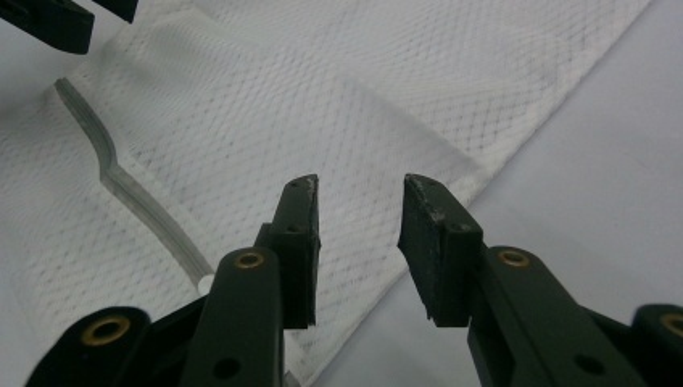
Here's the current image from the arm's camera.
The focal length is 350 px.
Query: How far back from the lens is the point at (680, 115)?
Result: 160 millimetres
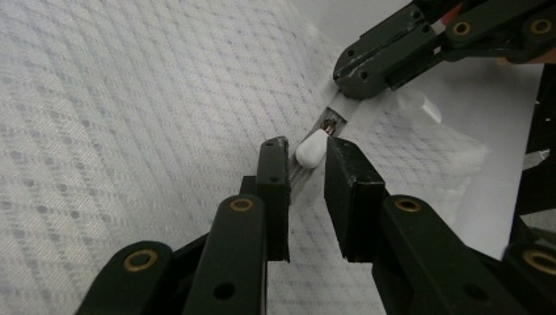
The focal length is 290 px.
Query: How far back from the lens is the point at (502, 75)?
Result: 195 millimetres
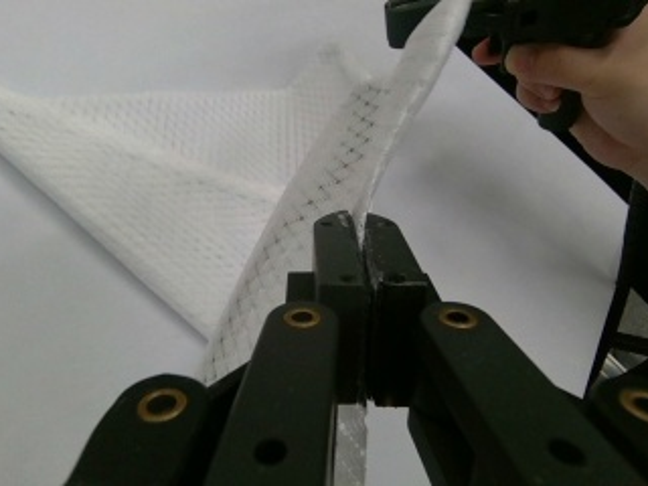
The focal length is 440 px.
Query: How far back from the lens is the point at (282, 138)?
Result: 301 millimetres
